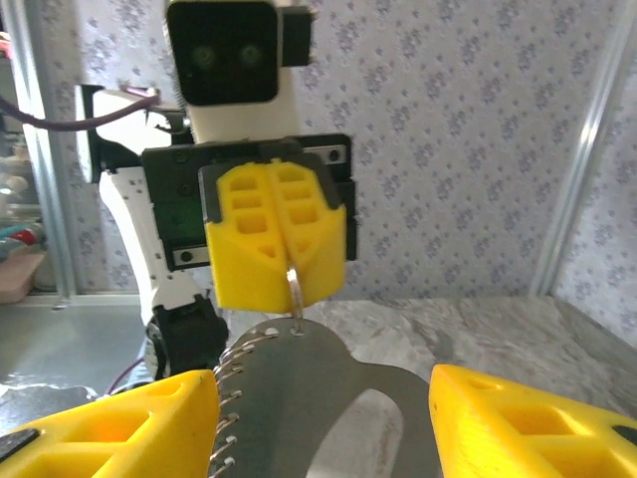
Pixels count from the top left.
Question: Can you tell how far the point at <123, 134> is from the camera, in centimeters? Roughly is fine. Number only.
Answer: 41

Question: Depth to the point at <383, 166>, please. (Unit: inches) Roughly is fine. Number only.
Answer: 30

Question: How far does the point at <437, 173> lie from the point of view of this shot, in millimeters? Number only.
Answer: 781

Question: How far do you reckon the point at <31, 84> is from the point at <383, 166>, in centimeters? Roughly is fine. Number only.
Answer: 60

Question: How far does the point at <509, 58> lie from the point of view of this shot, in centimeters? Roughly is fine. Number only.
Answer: 72

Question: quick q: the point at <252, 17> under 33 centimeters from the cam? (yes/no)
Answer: Yes.

